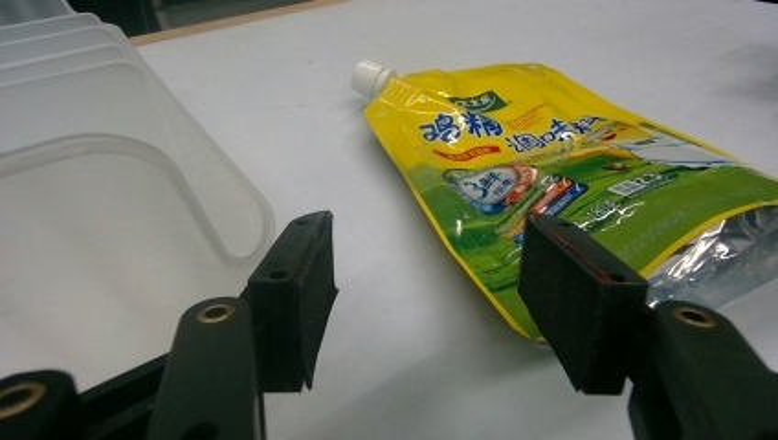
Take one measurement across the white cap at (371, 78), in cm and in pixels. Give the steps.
True size ≈ 1.9 cm
Edge pixels: (363, 95), (378, 65)
Size in the image = √((378 − 363)² + (95 − 65)²) = 34 px
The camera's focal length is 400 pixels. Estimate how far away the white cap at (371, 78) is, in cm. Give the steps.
Distance from the camera = focal length × true size ÷ size in the image = 400 × 1.9 ÷ 34 = 22.4 cm
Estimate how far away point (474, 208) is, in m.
0.158
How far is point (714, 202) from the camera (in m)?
0.115
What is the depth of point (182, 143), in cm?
22.6
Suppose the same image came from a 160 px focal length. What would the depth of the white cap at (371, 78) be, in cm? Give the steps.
Distance from the camera = focal length × true size ÷ size in the image = 160 × 1.9 ÷ 34 = 8.9 cm
